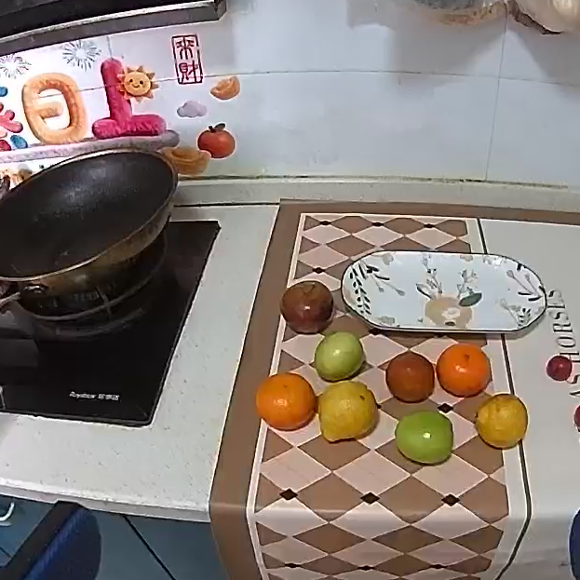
- Horizontally in the photo, is the path from the yellow lemon at x=346, y=411 to the empty oval patterned plate at x=442, y=290 to the right or to the left?
- right
- Relative to the dark red apple at x=306, y=305, is the green apple at x=423, y=437 on the left or the right in the image?
- right
- Which way sideways should the black wok at x=74, y=225 move so that it sits halfway across the photo horizontally?
- right
- State whether the black wok at x=74, y=225 lies to the right or left of the checkered cloth at x=377, y=543 as seen in the image.
- left
